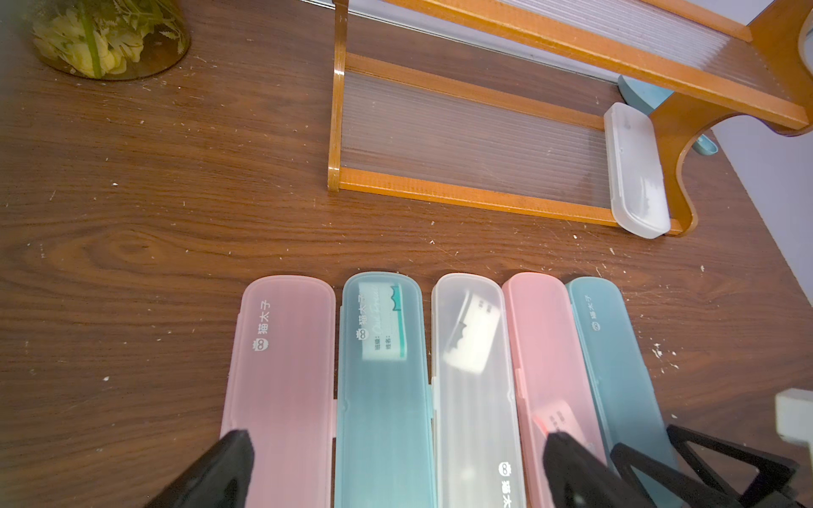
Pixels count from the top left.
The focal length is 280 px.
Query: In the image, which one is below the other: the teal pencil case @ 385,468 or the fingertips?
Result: The teal pencil case @ 385,468
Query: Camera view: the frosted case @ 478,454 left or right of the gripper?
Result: right
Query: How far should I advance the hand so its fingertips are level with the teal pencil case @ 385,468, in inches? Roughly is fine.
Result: 3
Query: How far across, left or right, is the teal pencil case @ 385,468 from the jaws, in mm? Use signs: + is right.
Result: -16
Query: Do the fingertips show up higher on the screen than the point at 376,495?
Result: Yes
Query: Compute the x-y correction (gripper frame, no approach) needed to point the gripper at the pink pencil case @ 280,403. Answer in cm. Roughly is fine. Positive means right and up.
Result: [-9, -8]
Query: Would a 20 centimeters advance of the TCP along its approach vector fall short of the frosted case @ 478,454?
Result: No
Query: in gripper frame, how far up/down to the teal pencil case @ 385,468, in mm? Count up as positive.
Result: -126
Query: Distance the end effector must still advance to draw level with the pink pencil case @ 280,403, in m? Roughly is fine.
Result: 0.09
